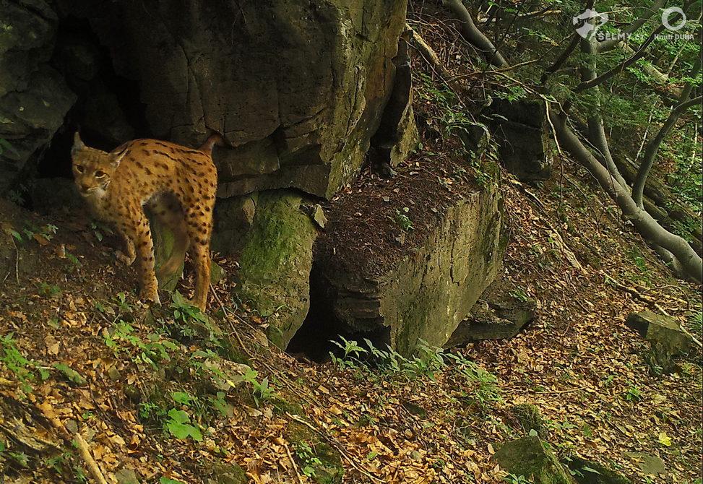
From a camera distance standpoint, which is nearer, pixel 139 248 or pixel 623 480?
pixel 139 248

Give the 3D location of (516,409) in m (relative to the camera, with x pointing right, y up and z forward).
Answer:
(1.84, -1.88, 7.57)

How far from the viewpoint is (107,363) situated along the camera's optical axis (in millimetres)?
4844

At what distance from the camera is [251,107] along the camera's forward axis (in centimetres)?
649

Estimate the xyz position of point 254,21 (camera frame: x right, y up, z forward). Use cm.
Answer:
(-87, 199, 611)

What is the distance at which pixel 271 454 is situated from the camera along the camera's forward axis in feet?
16.7

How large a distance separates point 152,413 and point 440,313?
15.0 feet

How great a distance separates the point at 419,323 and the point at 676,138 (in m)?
12.5

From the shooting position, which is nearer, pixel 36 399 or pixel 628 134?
pixel 36 399

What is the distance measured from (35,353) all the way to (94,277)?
107 centimetres

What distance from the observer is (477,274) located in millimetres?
9594

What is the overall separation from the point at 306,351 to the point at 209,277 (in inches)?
68.6

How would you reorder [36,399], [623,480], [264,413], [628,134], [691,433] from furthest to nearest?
[628,134], [691,433], [623,480], [264,413], [36,399]

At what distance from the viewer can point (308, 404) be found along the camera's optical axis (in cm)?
602

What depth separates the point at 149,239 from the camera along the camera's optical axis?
5750mm

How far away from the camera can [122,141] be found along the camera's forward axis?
21.2 feet

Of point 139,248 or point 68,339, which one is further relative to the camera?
point 139,248

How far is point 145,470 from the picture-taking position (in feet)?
14.1

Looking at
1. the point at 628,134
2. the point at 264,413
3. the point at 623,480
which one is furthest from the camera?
the point at 628,134

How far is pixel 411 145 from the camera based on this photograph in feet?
30.3

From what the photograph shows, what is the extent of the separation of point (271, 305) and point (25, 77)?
10.0ft

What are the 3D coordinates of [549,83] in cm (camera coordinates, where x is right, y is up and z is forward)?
(337, 270, 1150)

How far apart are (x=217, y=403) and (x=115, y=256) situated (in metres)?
1.65
